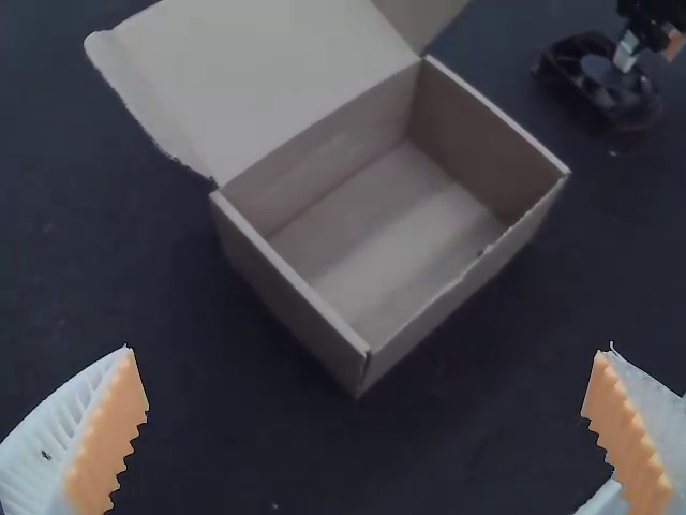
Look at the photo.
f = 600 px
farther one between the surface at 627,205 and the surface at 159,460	surface at 627,205
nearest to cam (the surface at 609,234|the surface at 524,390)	surface at 524,390
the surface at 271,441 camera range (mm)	345
